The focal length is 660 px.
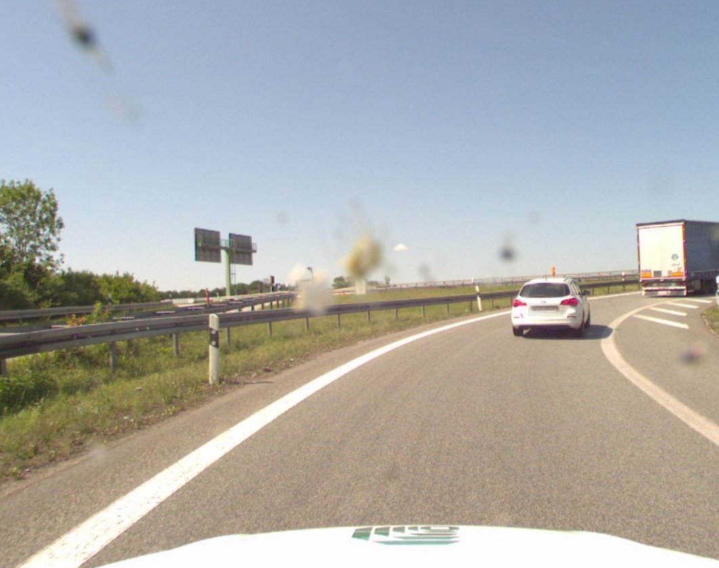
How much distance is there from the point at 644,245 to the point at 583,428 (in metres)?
29.8

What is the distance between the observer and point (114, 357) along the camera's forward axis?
1086 centimetres

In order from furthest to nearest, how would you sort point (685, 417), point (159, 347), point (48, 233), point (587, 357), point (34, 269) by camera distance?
point (48, 233), point (34, 269), point (159, 347), point (587, 357), point (685, 417)

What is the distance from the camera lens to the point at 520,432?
6642mm

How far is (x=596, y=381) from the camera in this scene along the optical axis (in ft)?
31.9

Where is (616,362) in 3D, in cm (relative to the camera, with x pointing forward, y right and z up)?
(1179, 475, -142)

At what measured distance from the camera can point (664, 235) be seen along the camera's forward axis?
109 ft

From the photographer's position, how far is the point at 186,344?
14.3 metres

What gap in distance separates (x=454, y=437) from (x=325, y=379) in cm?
409

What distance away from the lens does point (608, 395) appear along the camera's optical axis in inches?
336

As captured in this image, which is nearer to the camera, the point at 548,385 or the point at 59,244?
the point at 548,385

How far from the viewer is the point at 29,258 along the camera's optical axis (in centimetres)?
3144

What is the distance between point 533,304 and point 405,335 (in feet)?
12.7

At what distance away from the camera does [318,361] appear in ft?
42.0

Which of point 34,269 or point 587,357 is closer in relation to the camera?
point 587,357

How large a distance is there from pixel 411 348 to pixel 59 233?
28407 mm

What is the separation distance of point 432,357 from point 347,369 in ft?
7.22

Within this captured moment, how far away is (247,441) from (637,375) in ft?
21.7

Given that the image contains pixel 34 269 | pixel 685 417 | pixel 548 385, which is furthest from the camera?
pixel 34 269

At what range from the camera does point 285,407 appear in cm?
813

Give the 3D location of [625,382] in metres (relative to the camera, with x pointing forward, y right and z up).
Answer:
(9.55, 3.99, -1.45)

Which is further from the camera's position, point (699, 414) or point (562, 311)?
point (562, 311)

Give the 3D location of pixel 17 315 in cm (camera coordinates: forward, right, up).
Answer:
(2638, -1313, -121)
